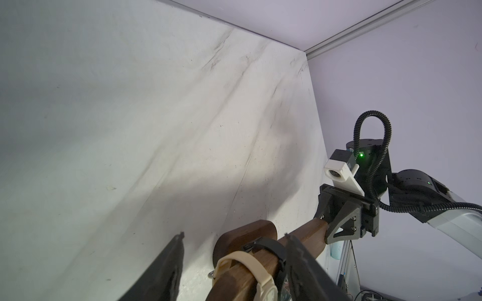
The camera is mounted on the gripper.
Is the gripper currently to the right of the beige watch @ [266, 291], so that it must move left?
Nope
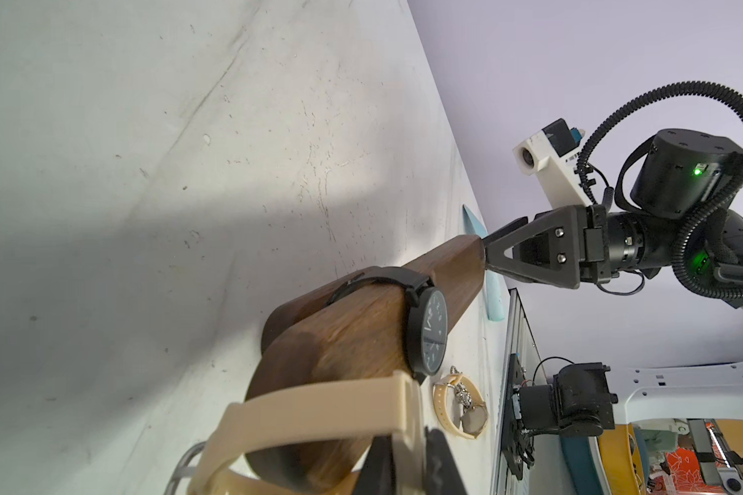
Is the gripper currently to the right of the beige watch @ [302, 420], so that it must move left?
Yep
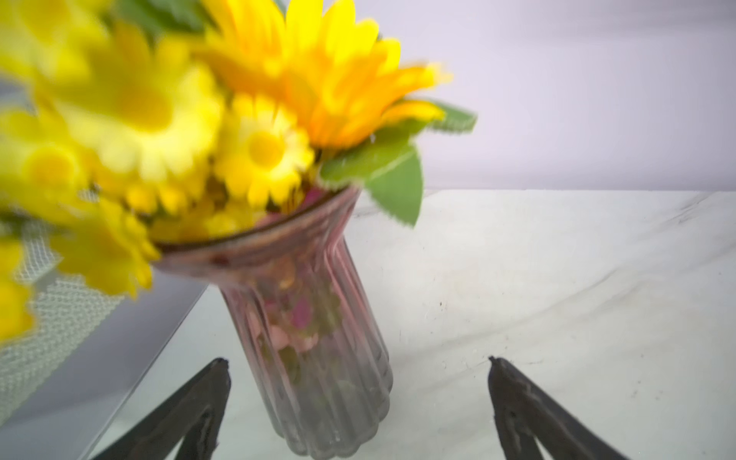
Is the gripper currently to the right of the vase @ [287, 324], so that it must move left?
Yep
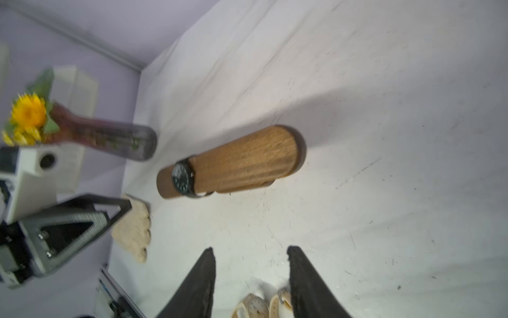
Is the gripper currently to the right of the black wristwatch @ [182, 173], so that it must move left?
Yep
